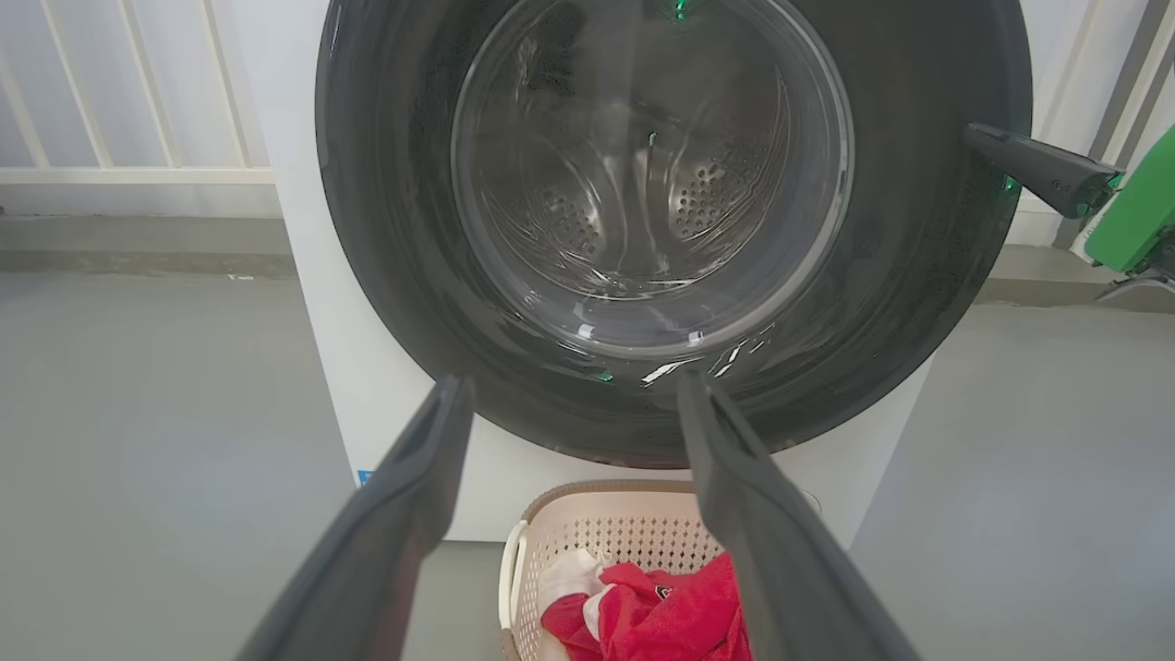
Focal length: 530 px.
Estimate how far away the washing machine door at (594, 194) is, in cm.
38.0
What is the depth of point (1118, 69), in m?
1.282
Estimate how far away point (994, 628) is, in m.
0.598
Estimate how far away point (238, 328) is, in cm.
113.6
